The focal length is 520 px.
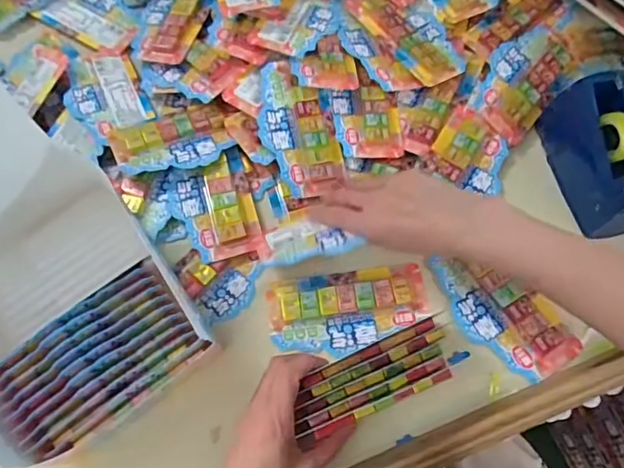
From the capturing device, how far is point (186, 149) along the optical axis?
521 millimetres

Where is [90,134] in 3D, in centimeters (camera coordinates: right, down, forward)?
(-22.5, -10.1, 52.8)

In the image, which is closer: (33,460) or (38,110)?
(33,460)

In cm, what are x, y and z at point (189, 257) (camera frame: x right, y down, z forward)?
(-11.8, 2.3, 50.1)

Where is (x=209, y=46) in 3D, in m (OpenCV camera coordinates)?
(-0.107, -0.195, 0.545)

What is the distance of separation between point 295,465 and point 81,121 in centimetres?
39.5

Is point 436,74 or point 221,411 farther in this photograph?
point 436,74

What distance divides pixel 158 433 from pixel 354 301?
8.22 inches

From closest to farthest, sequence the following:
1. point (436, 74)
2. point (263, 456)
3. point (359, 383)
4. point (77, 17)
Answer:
1. point (263, 456)
2. point (359, 383)
3. point (436, 74)
4. point (77, 17)

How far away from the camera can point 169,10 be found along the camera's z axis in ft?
1.910

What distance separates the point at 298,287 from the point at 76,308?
0.189m

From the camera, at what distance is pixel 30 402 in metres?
0.383

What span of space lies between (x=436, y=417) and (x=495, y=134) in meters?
0.282

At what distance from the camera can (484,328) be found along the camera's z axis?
0.472 meters

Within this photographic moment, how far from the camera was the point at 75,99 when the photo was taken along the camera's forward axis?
1.794 ft

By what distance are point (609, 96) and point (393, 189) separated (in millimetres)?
214

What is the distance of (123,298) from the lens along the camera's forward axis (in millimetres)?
420

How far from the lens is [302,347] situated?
18.40 inches

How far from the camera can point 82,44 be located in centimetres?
59.5

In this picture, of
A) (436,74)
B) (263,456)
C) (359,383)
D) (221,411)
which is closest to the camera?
(263,456)

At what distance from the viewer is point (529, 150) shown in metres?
0.543

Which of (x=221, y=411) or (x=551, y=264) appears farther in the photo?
(x=221, y=411)

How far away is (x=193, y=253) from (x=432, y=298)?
0.753 ft
